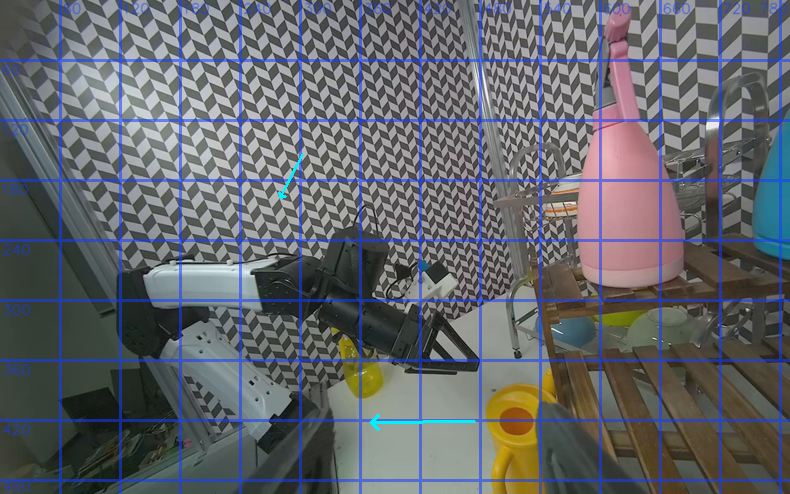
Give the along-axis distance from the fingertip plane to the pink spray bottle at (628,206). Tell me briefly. About 16 centimeters along the axis.
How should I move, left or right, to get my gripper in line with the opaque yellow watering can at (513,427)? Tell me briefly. My answer: right.
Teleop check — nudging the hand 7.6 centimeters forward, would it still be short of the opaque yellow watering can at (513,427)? yes
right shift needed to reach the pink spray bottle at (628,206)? yes
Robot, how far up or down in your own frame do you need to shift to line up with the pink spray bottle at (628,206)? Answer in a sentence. Nudge it 2 centimeters up.
